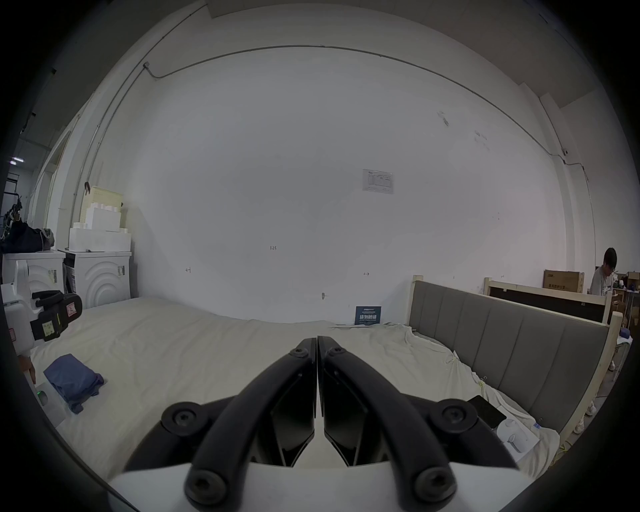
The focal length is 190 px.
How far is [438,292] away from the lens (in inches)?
33.44

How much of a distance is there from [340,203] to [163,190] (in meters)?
1.428

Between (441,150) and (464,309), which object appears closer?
(464,309)

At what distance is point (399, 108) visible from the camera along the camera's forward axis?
3.969 feet

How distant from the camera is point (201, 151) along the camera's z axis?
1.150 metres

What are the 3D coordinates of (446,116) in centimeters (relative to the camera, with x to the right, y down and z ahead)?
(121.8, -135.5, 122.8)

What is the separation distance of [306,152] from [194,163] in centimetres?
88.2

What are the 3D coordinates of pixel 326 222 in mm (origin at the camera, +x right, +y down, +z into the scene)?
(37, -217, 1196)

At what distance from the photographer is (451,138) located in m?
1.229

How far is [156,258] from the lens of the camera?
114.2 centimetres

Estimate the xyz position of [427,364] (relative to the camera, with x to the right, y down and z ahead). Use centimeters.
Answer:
(42.8, 43.1, 60.2)

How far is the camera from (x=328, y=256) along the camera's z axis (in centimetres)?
119.7

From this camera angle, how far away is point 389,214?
3.980 ft

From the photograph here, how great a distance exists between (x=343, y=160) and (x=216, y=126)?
1.083 metres

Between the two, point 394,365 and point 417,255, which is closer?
point 394,365

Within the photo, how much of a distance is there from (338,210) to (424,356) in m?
0.961

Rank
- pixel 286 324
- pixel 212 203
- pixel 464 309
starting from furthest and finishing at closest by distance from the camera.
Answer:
1. pixel 212 203
2. pixel 286 324
3. pixel 464 309

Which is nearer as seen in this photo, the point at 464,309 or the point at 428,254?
the point at 464,309

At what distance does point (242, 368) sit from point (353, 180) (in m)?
1.221

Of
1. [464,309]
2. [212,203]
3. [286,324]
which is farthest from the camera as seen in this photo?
[212,203]

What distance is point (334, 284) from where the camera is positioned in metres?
1.198

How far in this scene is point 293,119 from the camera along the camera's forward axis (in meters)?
1.176

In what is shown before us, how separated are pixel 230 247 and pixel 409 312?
1261 millimetres
